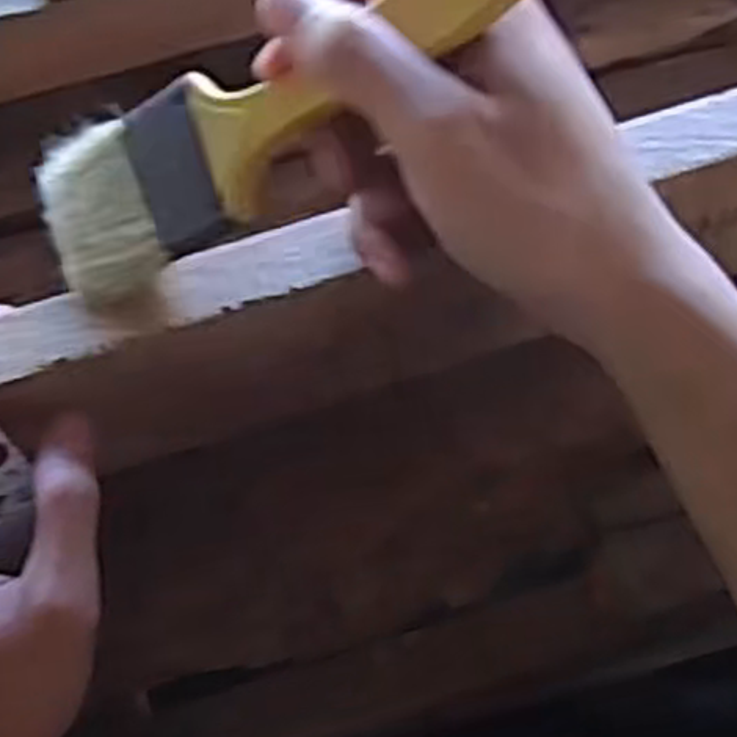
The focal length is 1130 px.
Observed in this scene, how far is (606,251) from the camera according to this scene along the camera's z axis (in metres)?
0.31

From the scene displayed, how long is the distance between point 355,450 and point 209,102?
0.434ft

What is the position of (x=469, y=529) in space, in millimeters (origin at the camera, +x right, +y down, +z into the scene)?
(38, 60, 419)

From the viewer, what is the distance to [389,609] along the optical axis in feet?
1.37

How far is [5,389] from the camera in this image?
36.3 centimetres

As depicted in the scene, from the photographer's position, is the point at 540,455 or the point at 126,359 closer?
the point at 126,359

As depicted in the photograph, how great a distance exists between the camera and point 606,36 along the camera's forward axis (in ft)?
1.73

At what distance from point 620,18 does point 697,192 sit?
17.1cm

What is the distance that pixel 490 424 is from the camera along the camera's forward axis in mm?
421

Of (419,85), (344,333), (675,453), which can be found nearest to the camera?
(419,85)

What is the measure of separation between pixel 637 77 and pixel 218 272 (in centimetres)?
25.0

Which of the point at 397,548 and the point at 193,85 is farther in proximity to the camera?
the point at 397,548

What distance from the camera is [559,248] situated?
308mm

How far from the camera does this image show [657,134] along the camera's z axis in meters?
0.39

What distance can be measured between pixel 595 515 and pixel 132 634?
17.8 cm

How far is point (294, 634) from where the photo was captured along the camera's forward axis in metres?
0.41

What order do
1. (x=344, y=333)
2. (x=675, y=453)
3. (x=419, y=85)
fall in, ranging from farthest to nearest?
1. (x=344, y=333)
2. (x=675, y=453)
3. (x=419, y=85)

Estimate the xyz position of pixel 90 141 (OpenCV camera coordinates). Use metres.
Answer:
(-0.086, -0.069, 0.371)

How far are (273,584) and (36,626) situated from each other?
9.2cm

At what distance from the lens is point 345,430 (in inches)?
16.48

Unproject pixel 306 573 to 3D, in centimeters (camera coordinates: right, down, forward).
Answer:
(-2.2, 7.4, 40.8)

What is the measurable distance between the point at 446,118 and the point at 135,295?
0.12 metres

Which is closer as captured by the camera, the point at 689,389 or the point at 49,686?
the point at 689,389
